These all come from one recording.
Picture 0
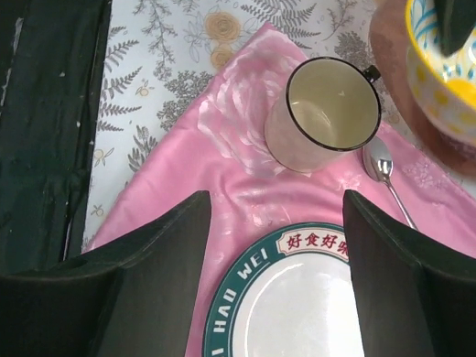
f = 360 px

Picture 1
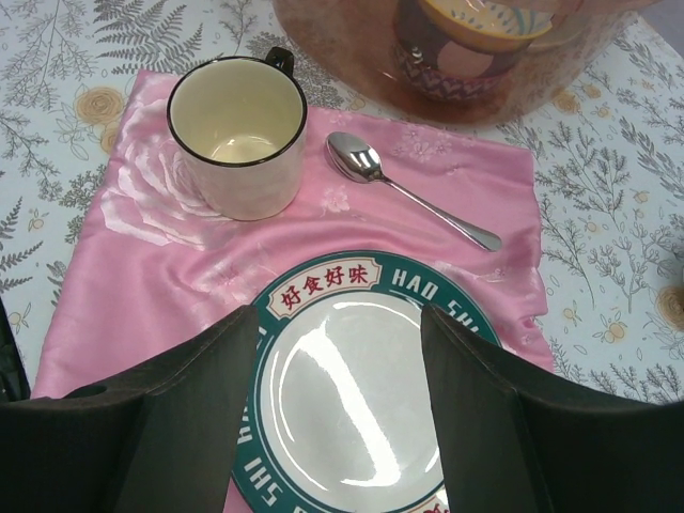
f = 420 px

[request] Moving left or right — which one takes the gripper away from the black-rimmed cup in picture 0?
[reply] left
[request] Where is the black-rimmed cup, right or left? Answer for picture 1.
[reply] left
